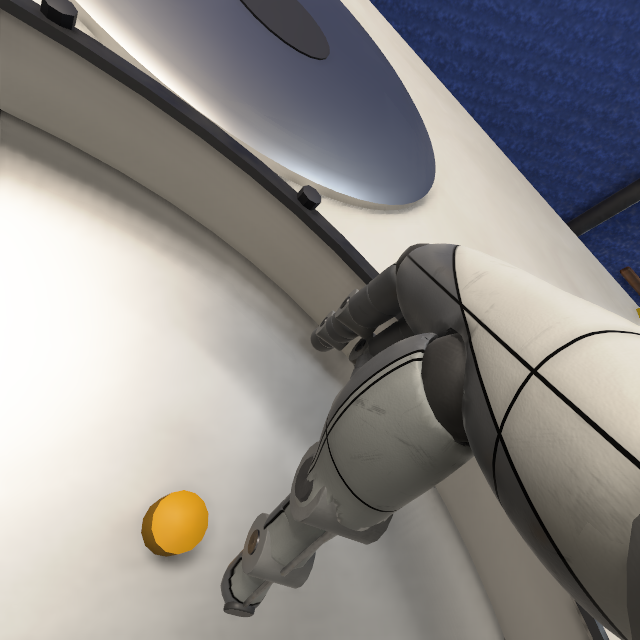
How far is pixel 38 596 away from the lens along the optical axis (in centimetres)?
16.4

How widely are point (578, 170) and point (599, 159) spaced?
6.8 cm

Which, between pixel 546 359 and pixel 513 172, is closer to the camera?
pixel 546 359

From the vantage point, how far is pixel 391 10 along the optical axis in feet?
4.41

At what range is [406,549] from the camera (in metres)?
0.29

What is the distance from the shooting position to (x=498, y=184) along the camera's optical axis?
1.03 meters

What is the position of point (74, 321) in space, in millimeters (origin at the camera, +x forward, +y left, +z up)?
(223, 137, -1)

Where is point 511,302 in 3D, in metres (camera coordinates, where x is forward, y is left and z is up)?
(0.080, -0.038, 0.004)

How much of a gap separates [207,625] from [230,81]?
0.47m

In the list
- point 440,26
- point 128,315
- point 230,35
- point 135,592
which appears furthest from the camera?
point 440,26

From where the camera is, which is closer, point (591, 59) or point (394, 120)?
point (394, 120)

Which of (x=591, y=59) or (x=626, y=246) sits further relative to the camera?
(x=626, y=246)

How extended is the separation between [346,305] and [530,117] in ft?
5.28

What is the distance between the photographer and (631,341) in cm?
6.3

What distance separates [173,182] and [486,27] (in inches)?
58.18

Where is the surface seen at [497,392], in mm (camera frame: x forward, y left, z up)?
(68, -30, -12)

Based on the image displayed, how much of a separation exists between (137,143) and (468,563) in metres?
0.39

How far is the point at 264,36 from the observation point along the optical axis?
538 mm

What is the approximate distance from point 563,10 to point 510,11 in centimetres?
15.1

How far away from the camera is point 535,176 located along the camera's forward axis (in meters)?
1.54

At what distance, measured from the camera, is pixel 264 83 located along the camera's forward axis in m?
0.48

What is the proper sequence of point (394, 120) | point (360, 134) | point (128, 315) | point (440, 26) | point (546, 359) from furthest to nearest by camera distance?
1. point (440, 26)
2. point (394, 120)
3. point (360, 134)
4. point (128, 315)
5. point (546, 359)

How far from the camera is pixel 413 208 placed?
2.041 feet
